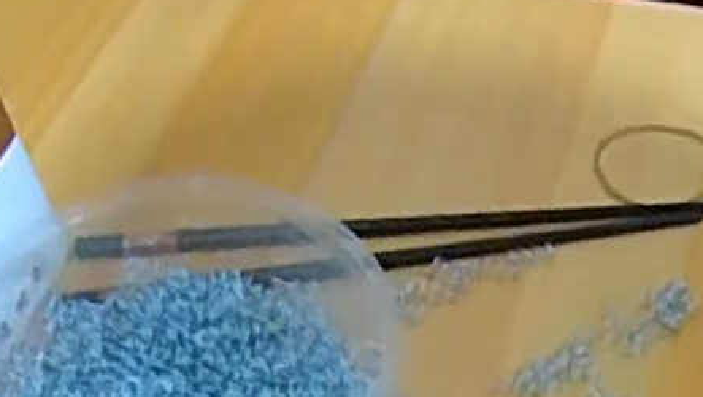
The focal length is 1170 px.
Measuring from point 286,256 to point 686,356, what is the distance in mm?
146

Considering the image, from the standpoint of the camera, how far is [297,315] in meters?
0.382

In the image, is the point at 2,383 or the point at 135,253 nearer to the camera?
the point at 2,383

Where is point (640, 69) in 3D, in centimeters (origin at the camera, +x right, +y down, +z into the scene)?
(11.8, -5.3, 47.5)

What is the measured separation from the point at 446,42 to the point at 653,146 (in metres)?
0.103

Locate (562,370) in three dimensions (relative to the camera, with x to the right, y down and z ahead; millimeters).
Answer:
(70, 57, 383)

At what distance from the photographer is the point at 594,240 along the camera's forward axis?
0.423 meters

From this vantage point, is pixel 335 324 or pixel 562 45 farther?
pixel 562 45

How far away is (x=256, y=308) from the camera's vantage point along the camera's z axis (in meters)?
0.385

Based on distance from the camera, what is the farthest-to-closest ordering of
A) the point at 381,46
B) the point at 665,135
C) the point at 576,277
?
the point at 381,46 → the point at 665,135 → the point at 576,277

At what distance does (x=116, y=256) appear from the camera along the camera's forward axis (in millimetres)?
438

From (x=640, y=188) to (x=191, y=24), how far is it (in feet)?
0.696

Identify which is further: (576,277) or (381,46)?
(381,46)

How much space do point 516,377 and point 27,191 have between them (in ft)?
0.596

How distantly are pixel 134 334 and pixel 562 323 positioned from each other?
0.144 m

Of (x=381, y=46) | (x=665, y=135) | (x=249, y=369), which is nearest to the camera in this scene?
(x=249, y=369)

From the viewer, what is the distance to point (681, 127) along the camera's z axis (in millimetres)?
455

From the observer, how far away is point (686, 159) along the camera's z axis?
443mm

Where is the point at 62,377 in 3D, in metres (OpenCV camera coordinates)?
(-0.090, 0.056, 0.367)

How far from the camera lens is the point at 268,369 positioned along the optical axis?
366mm

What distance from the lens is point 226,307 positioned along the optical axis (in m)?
0.385

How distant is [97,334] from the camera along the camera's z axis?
1.240 ft

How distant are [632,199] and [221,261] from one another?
0.155 metres
